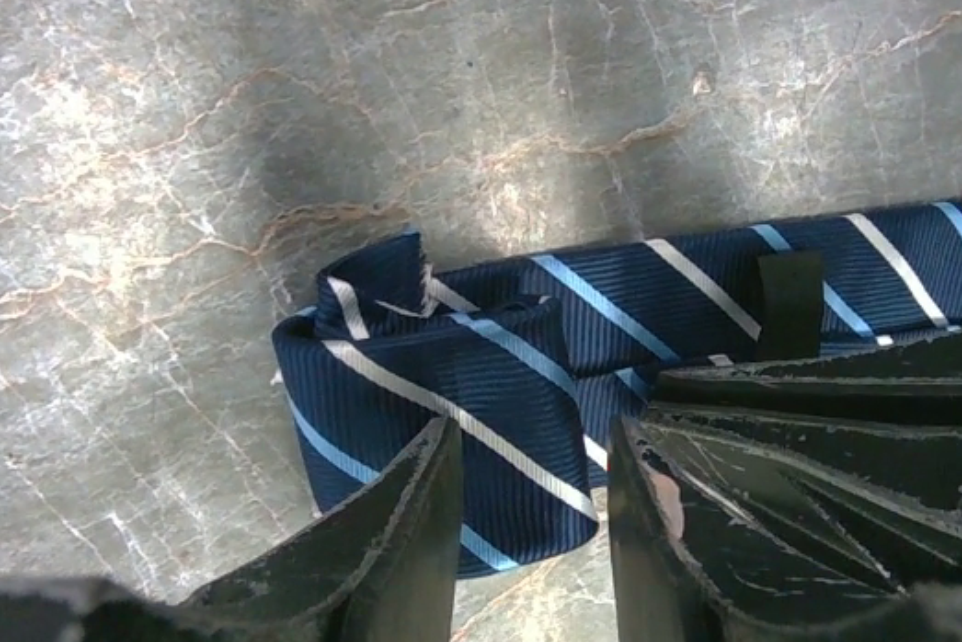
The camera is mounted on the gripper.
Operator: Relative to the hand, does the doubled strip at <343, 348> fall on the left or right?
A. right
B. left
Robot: B. left
